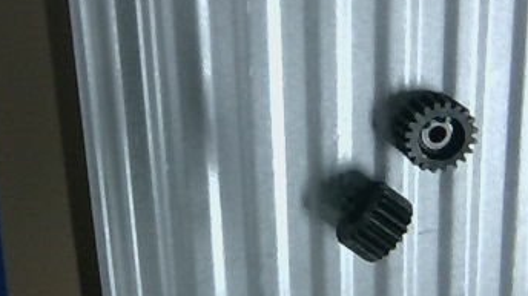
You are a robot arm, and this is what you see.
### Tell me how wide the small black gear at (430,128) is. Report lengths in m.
Approx. 0.024 m

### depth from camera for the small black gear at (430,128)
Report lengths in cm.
Approx. 20.7 cm

